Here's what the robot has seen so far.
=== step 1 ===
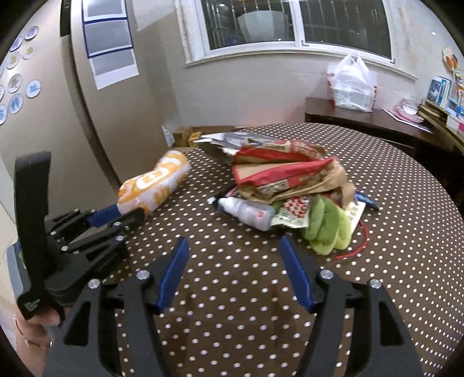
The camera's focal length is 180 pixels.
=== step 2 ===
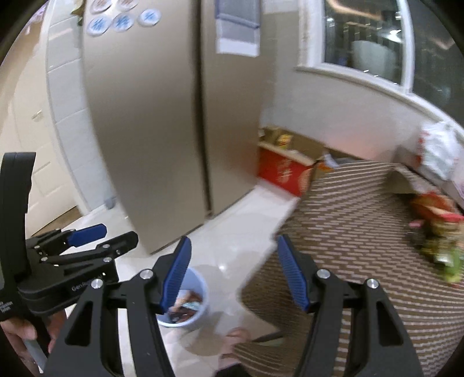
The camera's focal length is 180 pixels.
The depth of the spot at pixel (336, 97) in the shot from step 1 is 27.4in.
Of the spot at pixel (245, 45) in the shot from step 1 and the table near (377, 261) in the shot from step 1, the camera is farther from the spot at pixel (245, 45) in the shot from step 1.
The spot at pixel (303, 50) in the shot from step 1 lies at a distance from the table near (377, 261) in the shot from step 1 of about 44.4in.
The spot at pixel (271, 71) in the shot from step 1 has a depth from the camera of 35.4in.
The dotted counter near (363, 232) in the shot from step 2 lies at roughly 6.6in from the camera.
